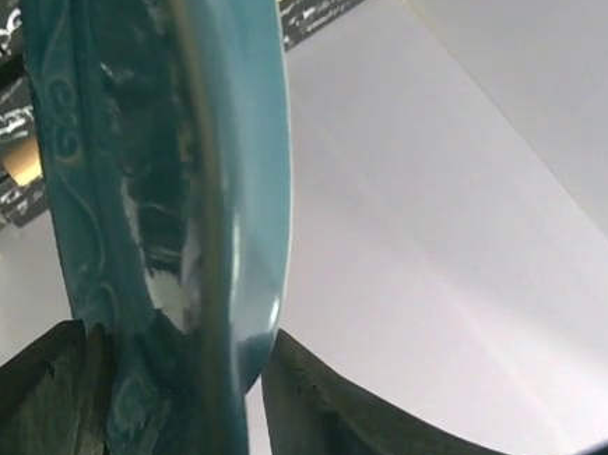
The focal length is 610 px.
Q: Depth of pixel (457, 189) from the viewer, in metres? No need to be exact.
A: 0.96 metres
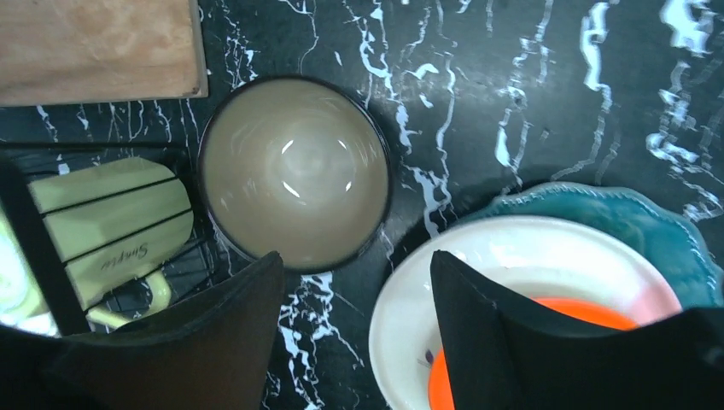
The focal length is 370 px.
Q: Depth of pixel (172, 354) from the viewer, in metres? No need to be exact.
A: 0.06 metres
